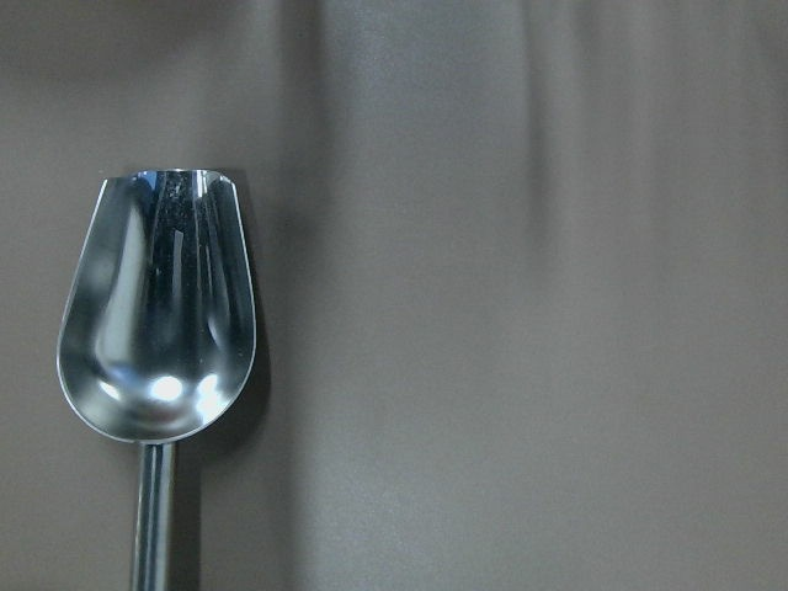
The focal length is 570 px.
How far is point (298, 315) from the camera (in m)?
0.321
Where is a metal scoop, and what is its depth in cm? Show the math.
Position in the image: (156, 339)
Edge pixels: (58, 348), (234, 398)
Apparent span = sqrt((234 - 58)^2 + (398 - 348)^2) = 183 px
Real span: about 8.8 cm
Distance = focal length * real span / apparent span = 570 * 8.8 / 183 = 27.4 cm
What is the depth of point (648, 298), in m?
0.328
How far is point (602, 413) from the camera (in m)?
0.328
